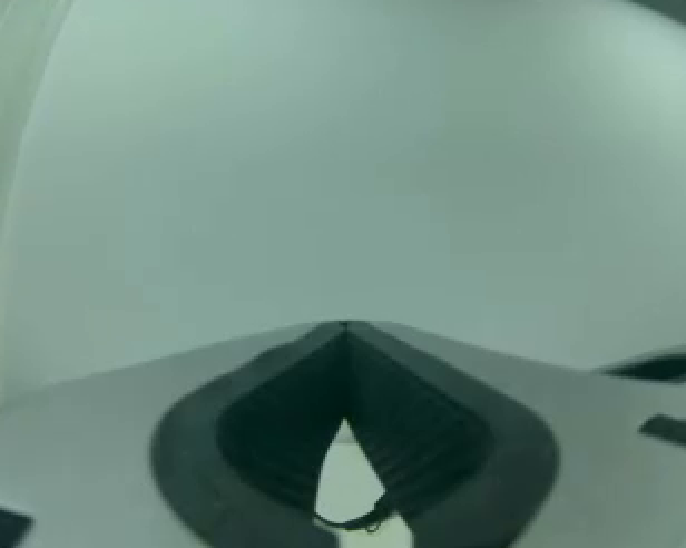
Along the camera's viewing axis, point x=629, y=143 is 863 mm out.
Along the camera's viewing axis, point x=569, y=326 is 773 mm out.
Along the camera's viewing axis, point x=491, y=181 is 720 mm out.
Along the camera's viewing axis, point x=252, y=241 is 607 mm out.
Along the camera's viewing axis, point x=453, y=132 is 696 mm out.
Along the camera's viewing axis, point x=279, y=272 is 619 mm out.
